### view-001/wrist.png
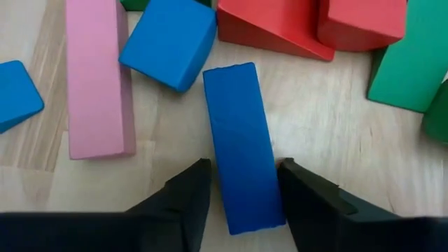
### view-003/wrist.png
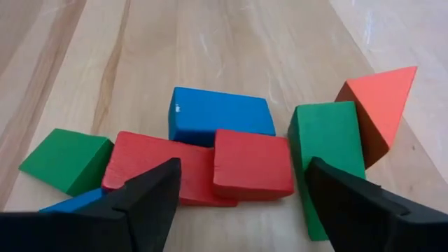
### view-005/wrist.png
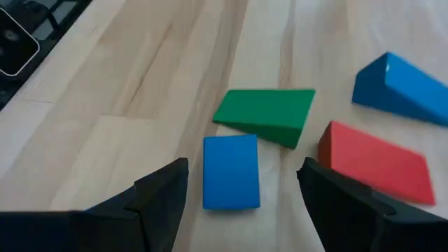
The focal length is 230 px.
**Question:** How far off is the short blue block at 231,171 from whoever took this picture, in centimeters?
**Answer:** 12.2

